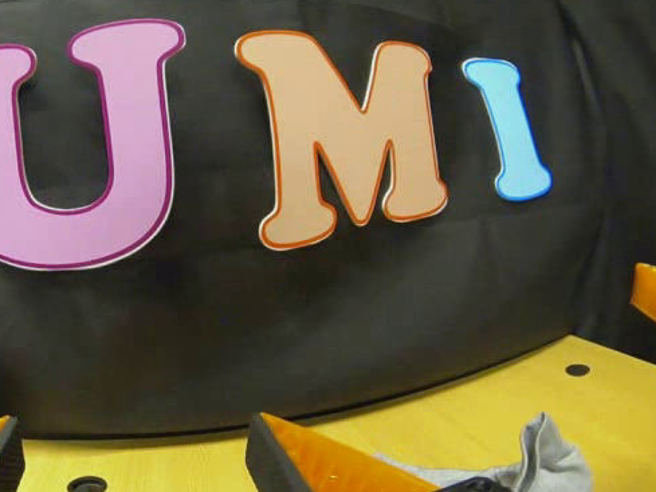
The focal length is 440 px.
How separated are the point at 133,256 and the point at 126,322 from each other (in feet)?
0.295

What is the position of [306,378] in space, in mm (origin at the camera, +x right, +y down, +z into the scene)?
(-19, 211, 594)

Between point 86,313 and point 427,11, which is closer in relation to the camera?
point 86,313

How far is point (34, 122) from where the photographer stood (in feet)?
1.188

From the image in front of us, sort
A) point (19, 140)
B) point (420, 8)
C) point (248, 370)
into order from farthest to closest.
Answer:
point (420, 8) → point (248, 370) → point (19, 140)

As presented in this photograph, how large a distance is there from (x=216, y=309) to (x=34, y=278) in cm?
21.9

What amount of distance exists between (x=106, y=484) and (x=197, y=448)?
0.146 m

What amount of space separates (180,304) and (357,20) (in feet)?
1.730

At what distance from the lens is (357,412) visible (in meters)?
0.653

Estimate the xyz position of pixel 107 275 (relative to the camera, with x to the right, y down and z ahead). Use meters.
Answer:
(-0.238, 0.038, 0.423)

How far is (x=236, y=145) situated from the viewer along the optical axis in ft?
1.596

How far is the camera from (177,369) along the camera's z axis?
1.586ft

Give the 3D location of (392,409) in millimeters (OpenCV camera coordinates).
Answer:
(126, 286, 651)

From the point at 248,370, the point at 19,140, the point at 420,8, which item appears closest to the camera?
the point at 19,140

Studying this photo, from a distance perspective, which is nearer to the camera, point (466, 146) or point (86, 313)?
point (86, 313)

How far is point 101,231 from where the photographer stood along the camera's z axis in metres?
0.409

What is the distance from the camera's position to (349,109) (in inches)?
22.00

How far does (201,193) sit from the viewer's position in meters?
0.467

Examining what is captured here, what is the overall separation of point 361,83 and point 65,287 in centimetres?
49.3

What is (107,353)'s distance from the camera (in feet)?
1.438

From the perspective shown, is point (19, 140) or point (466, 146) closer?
point (19, 140)

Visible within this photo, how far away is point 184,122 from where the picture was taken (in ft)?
1.474

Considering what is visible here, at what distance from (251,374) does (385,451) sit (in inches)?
9.13
